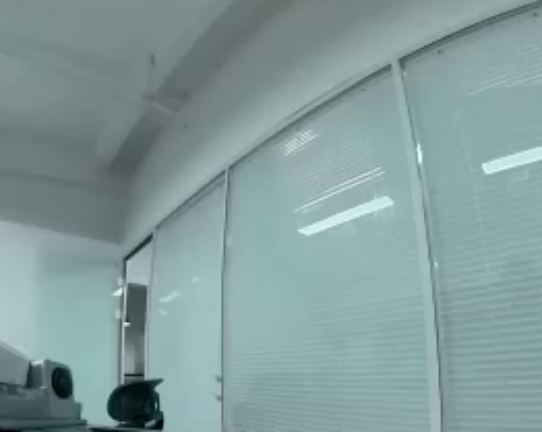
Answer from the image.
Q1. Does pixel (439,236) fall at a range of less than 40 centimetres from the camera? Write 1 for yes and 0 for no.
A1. 0

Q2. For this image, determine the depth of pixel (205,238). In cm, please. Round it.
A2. 193

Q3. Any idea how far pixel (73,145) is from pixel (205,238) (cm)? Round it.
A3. 241

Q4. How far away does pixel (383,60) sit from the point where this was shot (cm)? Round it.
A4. 126

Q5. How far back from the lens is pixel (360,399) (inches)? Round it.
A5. 33

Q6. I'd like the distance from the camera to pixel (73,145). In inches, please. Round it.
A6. 131

